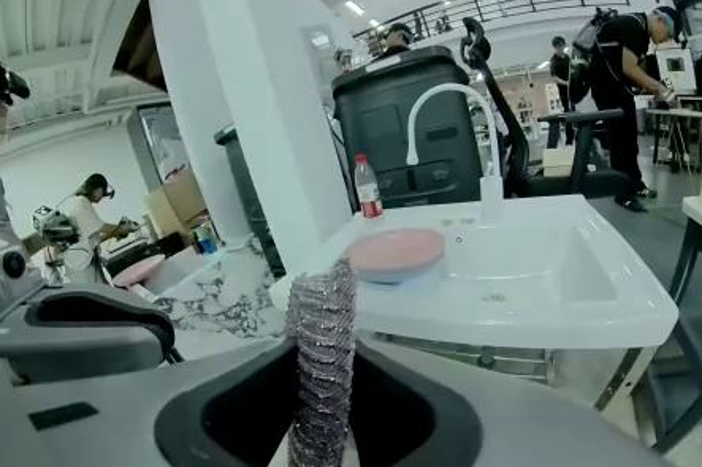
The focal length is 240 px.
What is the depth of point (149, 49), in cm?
193.7
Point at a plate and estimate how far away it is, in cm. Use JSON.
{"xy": [396, 252], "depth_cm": 61.2}
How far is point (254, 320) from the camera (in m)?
0.893
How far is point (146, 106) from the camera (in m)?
1.865
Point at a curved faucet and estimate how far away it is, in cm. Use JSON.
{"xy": [493, 189], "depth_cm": 52.5}
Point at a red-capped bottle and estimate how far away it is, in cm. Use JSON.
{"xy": [366, 187], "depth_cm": 71.3}
